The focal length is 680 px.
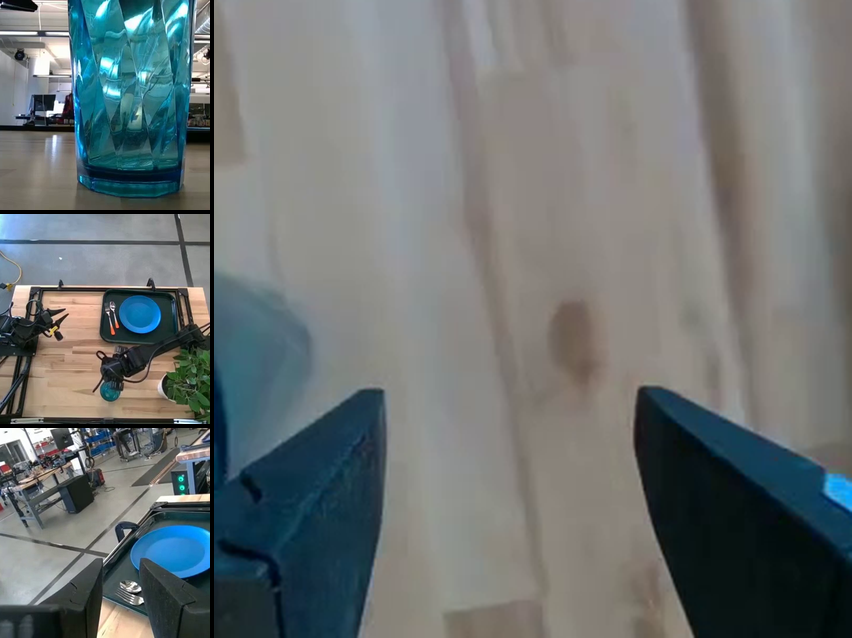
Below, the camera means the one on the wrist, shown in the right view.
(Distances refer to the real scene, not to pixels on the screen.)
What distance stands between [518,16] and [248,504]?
0.819 feet

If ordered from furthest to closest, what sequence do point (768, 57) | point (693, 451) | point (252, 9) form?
point (768, 57), point (252, 9), point (693, 451)

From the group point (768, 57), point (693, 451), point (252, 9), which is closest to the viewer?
point (693, 451)

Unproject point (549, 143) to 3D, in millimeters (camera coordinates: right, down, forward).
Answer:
(6, -70, 274)

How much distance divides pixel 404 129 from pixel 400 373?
0.097 m

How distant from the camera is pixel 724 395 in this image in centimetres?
28.9

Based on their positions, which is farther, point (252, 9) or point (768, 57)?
point (768, 57)

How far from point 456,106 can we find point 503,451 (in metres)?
0.139

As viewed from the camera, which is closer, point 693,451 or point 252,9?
point 693,451

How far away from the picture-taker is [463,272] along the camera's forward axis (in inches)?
10.70

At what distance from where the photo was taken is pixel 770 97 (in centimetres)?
28.6

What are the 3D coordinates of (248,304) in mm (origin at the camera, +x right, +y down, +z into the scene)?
(-113, -6, 260)

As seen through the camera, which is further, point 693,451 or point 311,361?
point 311,361

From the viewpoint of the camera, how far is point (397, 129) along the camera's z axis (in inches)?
10.46

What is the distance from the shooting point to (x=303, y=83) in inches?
10.22

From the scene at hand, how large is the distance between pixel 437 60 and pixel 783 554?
0.241 metres

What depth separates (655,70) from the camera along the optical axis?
10.99 inches

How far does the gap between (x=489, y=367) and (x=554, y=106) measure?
10.8 centimetres

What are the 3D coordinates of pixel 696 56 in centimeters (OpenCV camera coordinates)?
(6.5, -10.6, 28.1)

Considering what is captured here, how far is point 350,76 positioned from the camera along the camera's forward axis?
10.32 inches

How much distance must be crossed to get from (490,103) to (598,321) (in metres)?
0.097

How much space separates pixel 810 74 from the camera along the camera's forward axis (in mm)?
288

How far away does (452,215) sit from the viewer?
270mm
